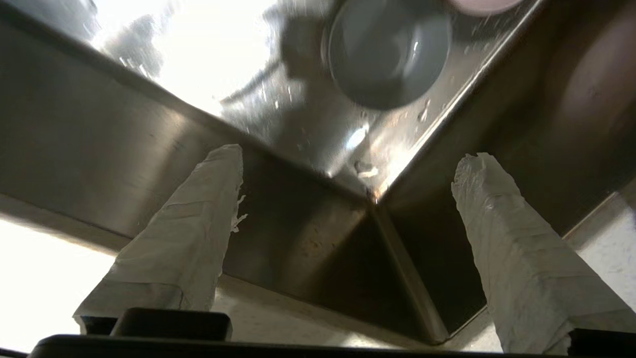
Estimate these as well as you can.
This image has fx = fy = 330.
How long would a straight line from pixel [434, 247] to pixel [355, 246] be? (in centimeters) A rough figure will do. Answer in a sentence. The actual distance between pixel [434, 247] and pixel [355, 246] is close to 8 centimeters.
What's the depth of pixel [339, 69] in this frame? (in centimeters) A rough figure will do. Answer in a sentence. Pixel [339, 69] sits 35 centimeters from the camera.
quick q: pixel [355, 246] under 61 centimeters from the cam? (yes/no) yes
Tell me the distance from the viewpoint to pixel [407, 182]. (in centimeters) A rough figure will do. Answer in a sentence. In this image, the depth of pixel [407, 182] is roughly 41 centimeters.
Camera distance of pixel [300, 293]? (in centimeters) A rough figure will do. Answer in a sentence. Measured from the camera, pixel [300, 293] is 24 centimeters away.
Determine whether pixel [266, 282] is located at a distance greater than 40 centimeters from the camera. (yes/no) no
